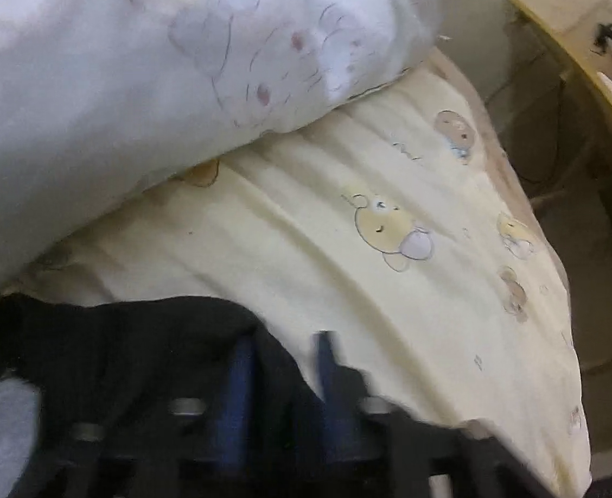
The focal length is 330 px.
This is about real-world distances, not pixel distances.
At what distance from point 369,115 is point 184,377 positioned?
8.24 inches

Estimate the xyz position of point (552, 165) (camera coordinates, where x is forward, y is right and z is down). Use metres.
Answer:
(0.715, 0.676, -0.222)

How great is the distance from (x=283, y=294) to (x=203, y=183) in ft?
0.189

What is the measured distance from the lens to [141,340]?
9.9 centimetres

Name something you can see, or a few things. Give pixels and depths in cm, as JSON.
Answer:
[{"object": "rumpled white duvet", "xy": [64, 62], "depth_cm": 5.3}, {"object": "yellow bear-print sheet", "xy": [389, 252], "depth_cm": 18.0}]

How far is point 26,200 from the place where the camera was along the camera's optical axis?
6.3 cm

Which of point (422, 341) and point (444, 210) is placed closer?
point (422, 341)

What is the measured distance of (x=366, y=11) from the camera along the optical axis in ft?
0.567

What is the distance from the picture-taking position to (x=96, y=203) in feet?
0.293

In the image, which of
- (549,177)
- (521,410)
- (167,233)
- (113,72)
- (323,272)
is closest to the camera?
(113,72)

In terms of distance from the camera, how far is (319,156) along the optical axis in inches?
7.19

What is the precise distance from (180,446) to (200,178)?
0.106 metres

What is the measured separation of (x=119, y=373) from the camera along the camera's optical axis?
3.58 inches

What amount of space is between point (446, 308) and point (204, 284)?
0.141 m

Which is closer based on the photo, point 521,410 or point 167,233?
point 167,233

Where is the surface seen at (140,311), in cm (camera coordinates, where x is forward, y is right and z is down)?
(10.3, -5.6, 2.2)

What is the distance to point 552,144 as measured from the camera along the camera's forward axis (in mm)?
683

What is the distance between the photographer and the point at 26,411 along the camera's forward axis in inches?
2.76
